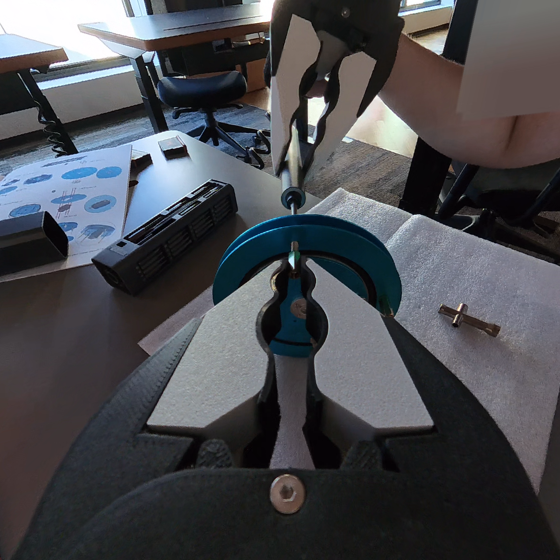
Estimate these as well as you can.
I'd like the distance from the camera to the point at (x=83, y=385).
23.6 cm, roughly.

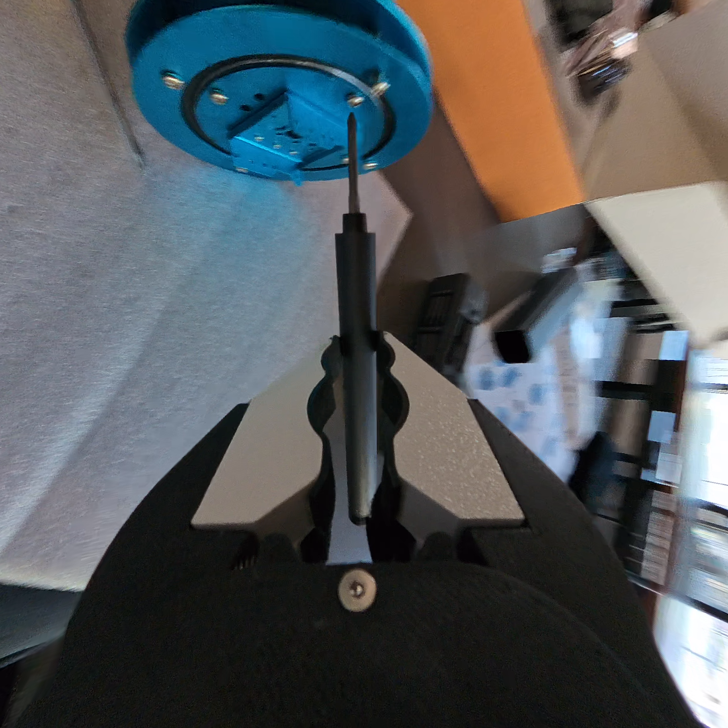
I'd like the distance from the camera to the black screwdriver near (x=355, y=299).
13.5 cm, roughly.

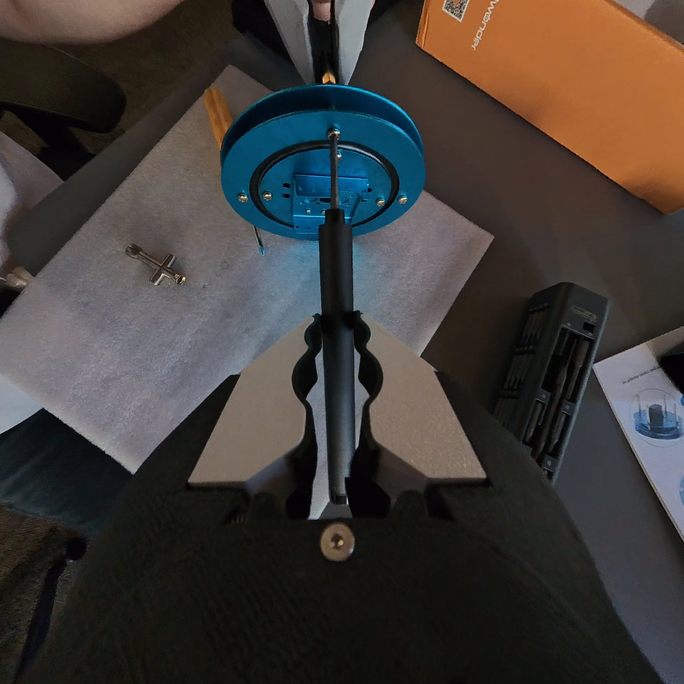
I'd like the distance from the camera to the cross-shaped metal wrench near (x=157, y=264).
21.9 cm, roughly.

